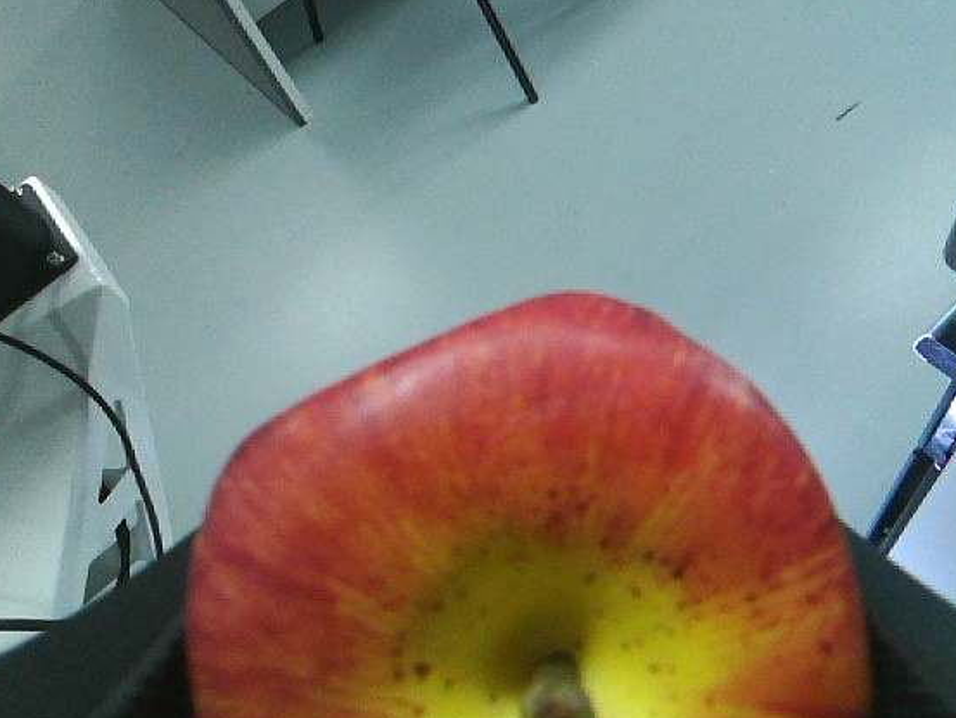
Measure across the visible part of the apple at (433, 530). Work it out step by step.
Actual size ~ 6.2 cm
Opposite edges: (201, 530), (842, 530)
Size in pixels = 842 - 201 = 641 px
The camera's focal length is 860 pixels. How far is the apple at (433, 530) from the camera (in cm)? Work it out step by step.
Distance from the camera = focal length * actual size / size in pixels = 860 * 6.2 / 641 = 8.3 cm
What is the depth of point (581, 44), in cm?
156.4
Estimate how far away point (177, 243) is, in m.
1.513
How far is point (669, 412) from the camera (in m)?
0.082
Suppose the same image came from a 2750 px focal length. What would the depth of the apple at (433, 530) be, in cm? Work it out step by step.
Distance from the camera = focal length * actual size / size in pixels = 2750 * 6.2 / 641 = 26.6 cm
